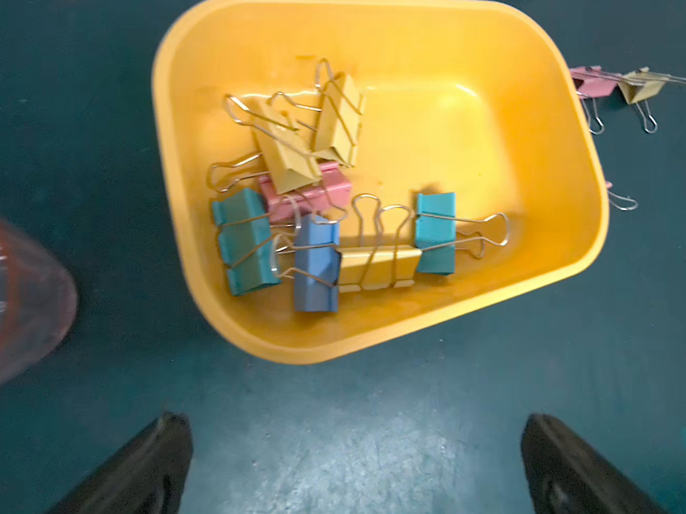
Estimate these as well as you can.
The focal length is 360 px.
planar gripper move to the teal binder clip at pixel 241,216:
Left 6 cm; up 1 cm
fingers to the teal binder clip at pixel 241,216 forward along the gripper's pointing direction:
11 cm
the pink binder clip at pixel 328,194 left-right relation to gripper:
Left
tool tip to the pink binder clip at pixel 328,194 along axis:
13 cm
